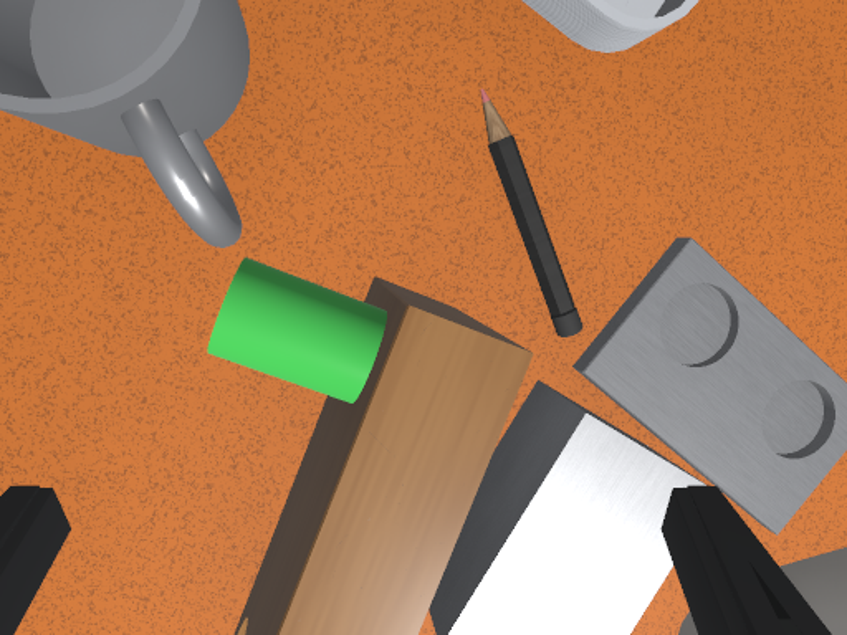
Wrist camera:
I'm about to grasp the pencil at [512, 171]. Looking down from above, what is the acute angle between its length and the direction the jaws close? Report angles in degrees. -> 68 degrees
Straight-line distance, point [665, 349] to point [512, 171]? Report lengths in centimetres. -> 9.2 cm
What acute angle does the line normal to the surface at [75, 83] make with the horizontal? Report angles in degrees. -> 90 degrees
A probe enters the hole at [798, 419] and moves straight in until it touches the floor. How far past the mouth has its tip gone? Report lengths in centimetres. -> 0.6 cm
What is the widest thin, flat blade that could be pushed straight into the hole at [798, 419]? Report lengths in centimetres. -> 3.2 cm
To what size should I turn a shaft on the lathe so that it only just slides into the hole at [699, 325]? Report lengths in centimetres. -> 3.2 cm
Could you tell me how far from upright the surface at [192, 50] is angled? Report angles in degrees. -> 0 degrees
